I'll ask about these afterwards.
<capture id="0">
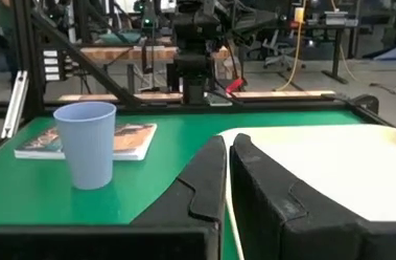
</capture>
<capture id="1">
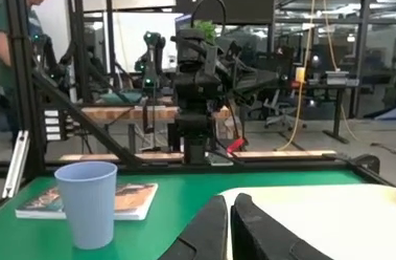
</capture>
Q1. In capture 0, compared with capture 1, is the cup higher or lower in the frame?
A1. higher

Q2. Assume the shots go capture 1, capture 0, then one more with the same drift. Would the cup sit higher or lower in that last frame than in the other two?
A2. higher

